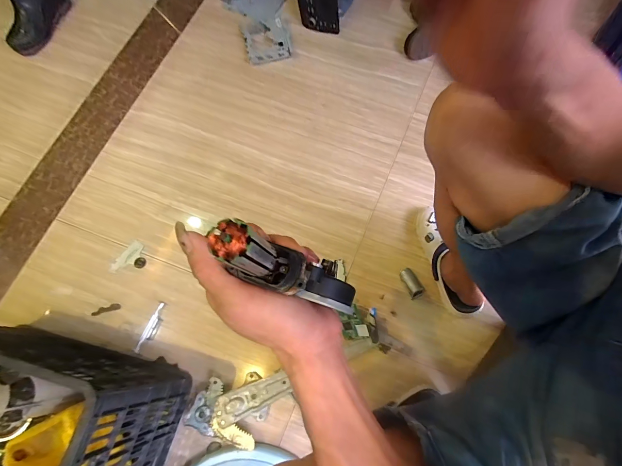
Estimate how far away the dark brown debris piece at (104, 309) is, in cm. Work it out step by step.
Edges: (90, 314), (121, 305)
Physical span ≈ 7.9 cm
Span in pixels = √((121 - 90)² + (314 - 305)²) = 32 px
Focal length ≈ 300 px
Distance from the camera = focal length × physical span / span in pixels = 300 × 7.9 / 32 = 74.1 cm
